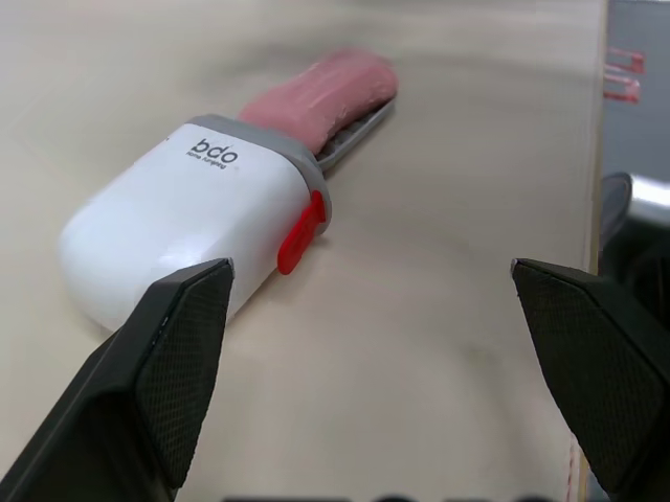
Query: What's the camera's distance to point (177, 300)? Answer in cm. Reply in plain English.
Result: From the viewpoint of this photo, point (177, 300) is 7.2 centimeters away.
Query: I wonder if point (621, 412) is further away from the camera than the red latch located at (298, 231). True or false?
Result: false
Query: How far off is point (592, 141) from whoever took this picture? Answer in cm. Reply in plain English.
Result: From where the picture was taken, point (592, 141) is about 19.5 centimeters away.
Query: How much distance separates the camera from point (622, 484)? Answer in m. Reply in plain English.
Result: Point (622, 484) appears at a camera distance of 0.064 meters.
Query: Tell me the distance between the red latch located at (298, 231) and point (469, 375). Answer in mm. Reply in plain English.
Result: The Euclidean distance from the red latch located at (298, 231) to point (469, 375) measures 71 millimeters.
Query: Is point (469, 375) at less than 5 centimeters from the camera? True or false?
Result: false
